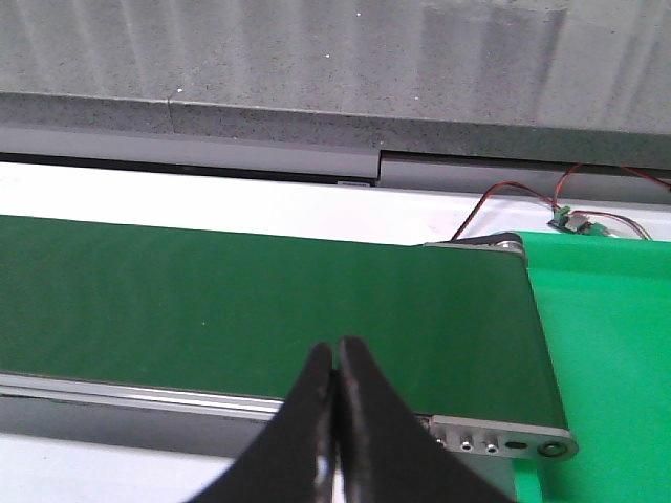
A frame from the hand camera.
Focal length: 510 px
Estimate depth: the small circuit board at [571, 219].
0.525 m.
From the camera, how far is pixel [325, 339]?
0.334 m.
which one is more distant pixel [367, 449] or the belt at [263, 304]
The belt at [263, 304].
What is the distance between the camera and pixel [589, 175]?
0.557 m.
